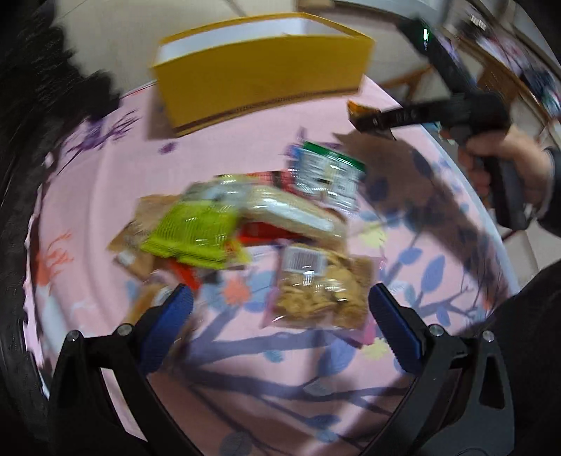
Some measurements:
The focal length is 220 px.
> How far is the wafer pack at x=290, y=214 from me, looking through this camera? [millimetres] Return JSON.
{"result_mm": 176}
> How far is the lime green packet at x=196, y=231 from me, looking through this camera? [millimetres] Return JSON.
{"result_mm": 168}
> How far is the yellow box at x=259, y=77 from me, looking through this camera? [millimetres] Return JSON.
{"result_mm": 243}
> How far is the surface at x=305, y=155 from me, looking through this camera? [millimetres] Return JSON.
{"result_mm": 217}
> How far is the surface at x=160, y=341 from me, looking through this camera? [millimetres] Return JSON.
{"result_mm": 71}
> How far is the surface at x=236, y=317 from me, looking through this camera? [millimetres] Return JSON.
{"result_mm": 179}
